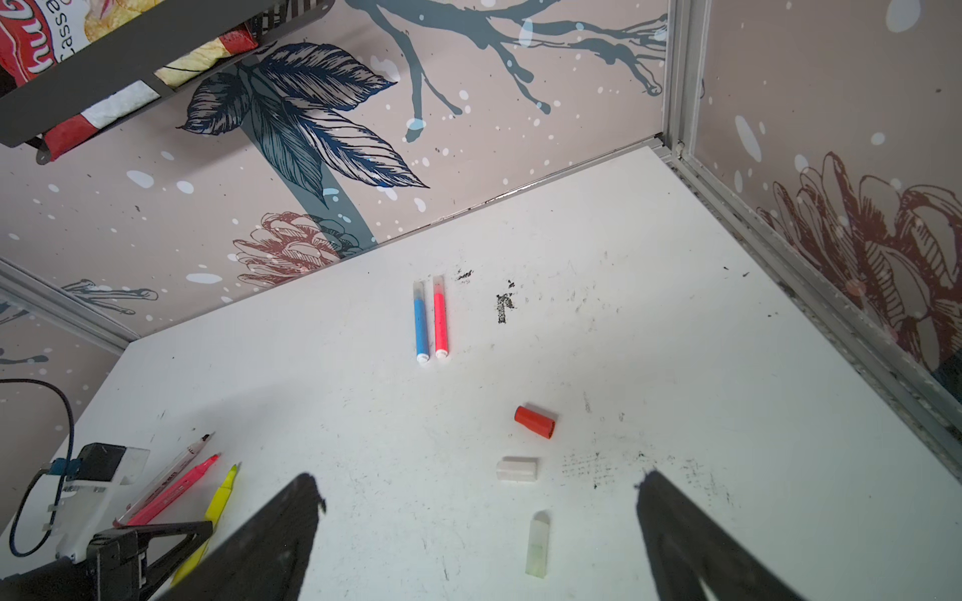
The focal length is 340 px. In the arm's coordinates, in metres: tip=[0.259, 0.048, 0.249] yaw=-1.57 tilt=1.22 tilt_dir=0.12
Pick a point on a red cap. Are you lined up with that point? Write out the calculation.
Red cap: at (535, 421)
Where the gripper would land if it went straight down: (571, 572)
Gap right in the picture: about -0.012 m
Gap up in the picture: about 0.110 m
Picture right, in the arm's axes = (cos(yaw), sin(yaw)) = (cos(-1.57), sin(-1.57)) = (0.001, -1.000)
Picture up, in the arm's axes = (-sin(yaw), cos(yaw)) = (1.000, 0.001)
Move = gap right * picture right + gap up * picture up = -0.012 * (0.001, -1.000) + 0.110 * (1.000, 0.001) = (0.110, 0.012) m
Goal = tip + move = (0.259, 0.048) + (0.110, 0.012) = (0.369, 0.060) m
Length of the move = sqrt(0.110^2 + 0.012^2) = 0.111 m
Lined up (within 0.02 m)? 0.111 >= 0.02, so no
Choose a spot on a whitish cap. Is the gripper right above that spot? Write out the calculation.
Whitish cap: at (516, 469)
Where the gripper would land if it went straight down: (571, 572)
Gap right in the picture: about -0.035 m
Gap up in the picture: about 0.072 m
Picture right, in the arm's axes = (cos(yaw), sin(yaw)) = (cos(-1.57), sin(-1.57)) = (0.001, -1.000)
Picture up, in the arm's axes = (-sin(yaw), cos(yaw)) = (1.000, 0.001)
Move = gap right * picture right + gap up * picture up = -0.035 * (0.001, -1.000) + 0.072 * (1.000, 0.001) = (0.072, 0.035) m
Goal = tip + move = (0.259, 0.048) + (0.072, 0.035) = (0.331, 0.083) m
Length of the move = sqrt(0.072^2 + 0.035^2) = 0.080 m
Lined up (within 0.02 m)? 0.080 >= 0.02, so no
